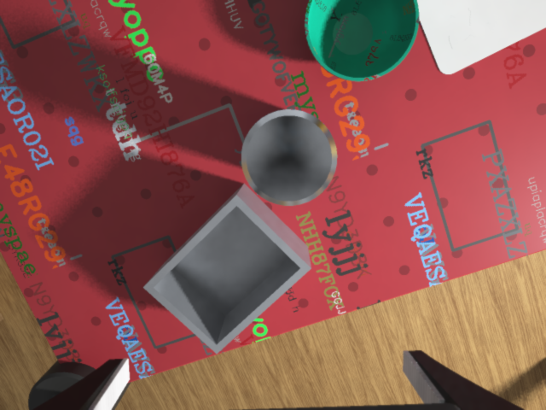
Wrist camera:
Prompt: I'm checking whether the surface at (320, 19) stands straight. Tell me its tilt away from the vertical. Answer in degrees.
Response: 38

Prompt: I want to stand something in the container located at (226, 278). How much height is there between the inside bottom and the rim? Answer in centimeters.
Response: 5.5

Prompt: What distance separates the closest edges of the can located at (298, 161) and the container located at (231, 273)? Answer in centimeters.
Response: 2.3

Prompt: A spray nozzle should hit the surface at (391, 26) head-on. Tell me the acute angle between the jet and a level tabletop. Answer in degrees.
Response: 40

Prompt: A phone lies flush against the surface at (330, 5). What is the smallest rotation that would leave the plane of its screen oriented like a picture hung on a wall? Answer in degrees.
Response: 41

